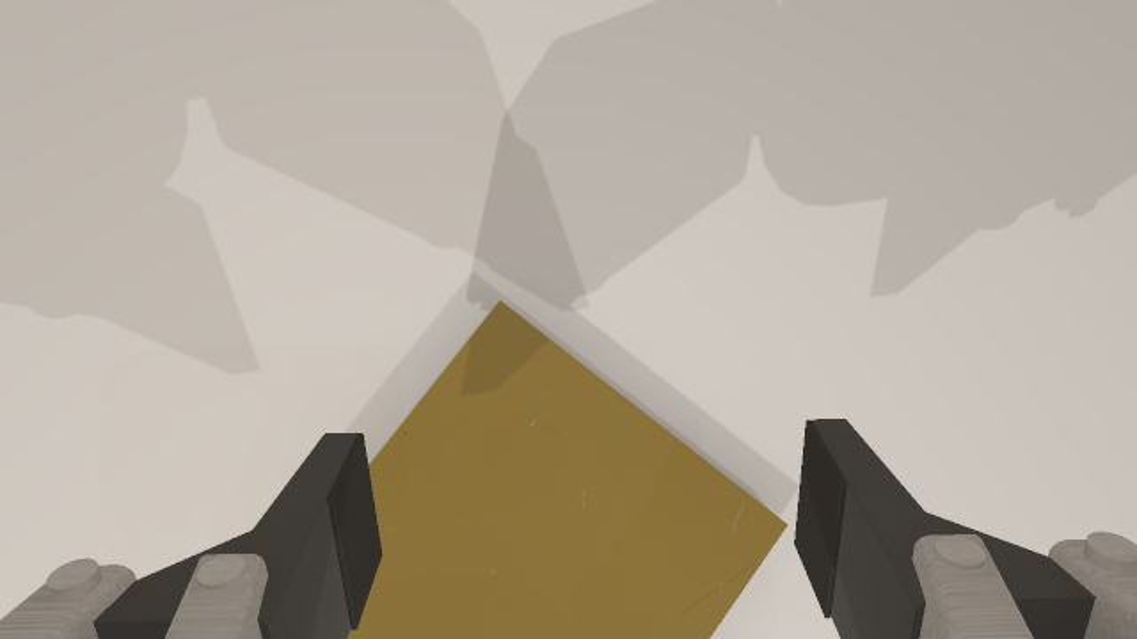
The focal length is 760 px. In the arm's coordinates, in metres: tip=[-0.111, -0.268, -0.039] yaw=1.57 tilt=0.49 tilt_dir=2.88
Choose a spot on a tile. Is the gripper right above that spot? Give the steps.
Tile: at (551, 508)
Where the gripper would land: (562, 467)
Offset right in the image ≈ -0.002 m
Offset up in the image ≈ -0.007 m
Image right, in the arm's axes = (cos(yaw), sin(yaw)) = (cos(1.57), sin(1.57)) = (0.001, 1.000)
Image up, in the arm's axes = (-sin(yaw), cos(yaw)) = (-1.000, 0.001)
Move = offset right * image right + offset up * image up = -0.002 * (0.001, 1.000) + (-0.007) * (-1.000, 0.001) = (0.007, -0.002) m
New position = tip + move = (-0.111, -0.268) + (0.007, -0.002) = (-0.104, -0.270) m
Distance to move = sqrt(0.007^2 + (-0.002)^2) = 0.007 m
Lined up (within 0.02 m)? 0.007 < 0.02, so yes
